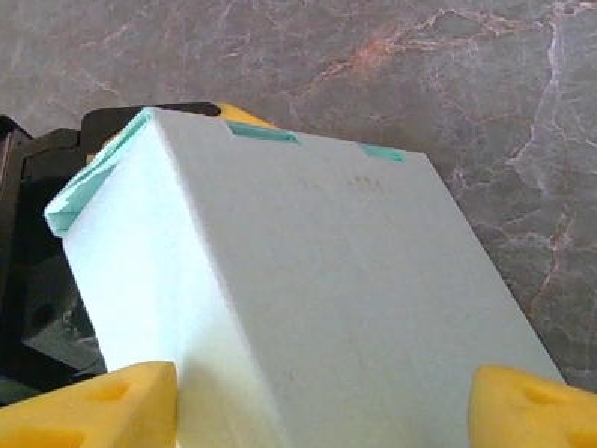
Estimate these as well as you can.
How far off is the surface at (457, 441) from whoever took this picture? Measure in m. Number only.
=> 0.104
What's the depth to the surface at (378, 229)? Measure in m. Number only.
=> 0.131
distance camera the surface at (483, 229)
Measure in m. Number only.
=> 0.166
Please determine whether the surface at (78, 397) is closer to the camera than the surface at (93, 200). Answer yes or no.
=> Yes.
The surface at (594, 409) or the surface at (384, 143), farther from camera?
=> surface at (384, 143)
